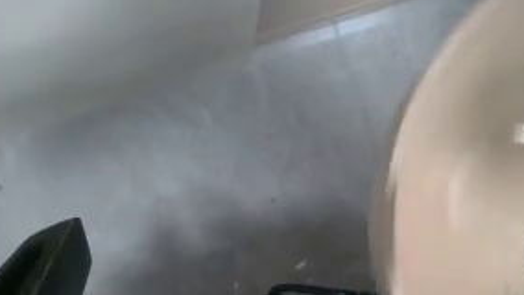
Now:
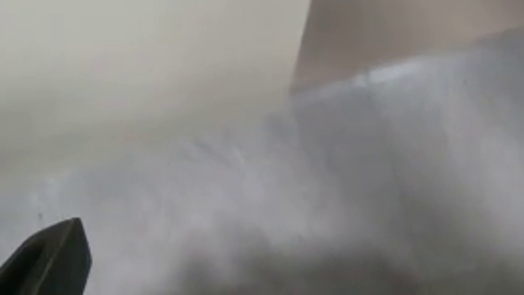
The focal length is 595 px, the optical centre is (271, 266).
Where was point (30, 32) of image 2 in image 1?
out of view
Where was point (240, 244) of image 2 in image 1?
[211, 208]
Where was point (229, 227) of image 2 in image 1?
[198, 191]
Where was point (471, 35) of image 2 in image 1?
out of view
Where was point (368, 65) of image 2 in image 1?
[336, 15]
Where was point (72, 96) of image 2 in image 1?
[18, 56]
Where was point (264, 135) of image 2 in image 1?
[231, 93]
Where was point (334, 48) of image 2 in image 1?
out of view
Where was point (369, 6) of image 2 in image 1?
out of view
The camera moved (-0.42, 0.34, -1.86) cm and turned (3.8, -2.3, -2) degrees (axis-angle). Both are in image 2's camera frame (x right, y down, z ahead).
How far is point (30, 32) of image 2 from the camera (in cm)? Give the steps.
In image 1: out of view, so can't triangulate
Estimated depth ≈ 29.1 cm
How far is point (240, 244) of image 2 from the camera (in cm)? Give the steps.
In image 1: (211, 208)
Lens distortion: small
Corrected for the turn = (211, 208) rotated by (-3.8, 2.3, 2) degrees = (237, 246)
Disparity in x = 237 - 240 = -3 px, too small to triangulate
Estimated depth ≈ 71.1 cm
